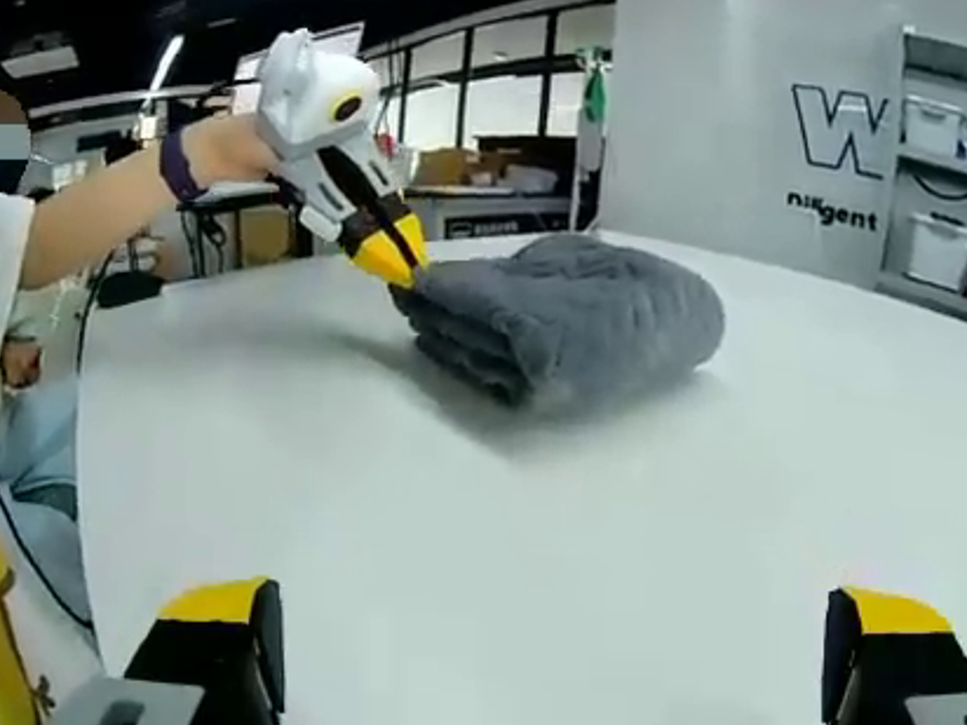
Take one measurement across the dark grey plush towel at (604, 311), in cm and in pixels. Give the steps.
True span ≈ 21.5 cm
Edge pixels: (427, 356), (707, 286)
Span in pixels = √((707 − 427)² + (356 − 286)²) = 289 px
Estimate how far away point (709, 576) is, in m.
0.18
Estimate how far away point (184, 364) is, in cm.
31.5
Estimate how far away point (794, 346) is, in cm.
48.0
